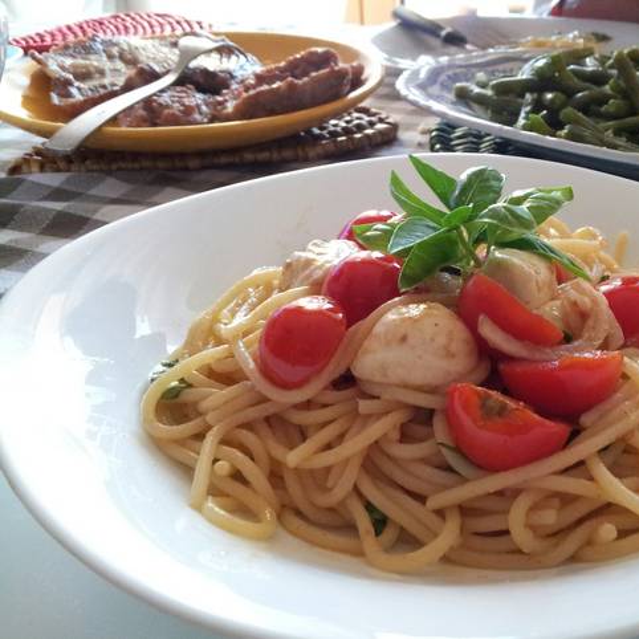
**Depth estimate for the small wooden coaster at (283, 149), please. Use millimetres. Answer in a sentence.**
The z-distance from the camera to the small wooden coaster at (283, 149) is 703 millimetres.

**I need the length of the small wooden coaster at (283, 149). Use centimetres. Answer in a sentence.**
End to end, the small wooden coaster at (283, 149) spans about 20.9 centimetres.

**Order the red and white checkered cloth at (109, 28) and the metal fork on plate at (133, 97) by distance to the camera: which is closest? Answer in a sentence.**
The nearer to the camera, of the red and white checkered cloth at (109, 28) and the metal fork on plate at (133, 97), is the metal fork on plate.

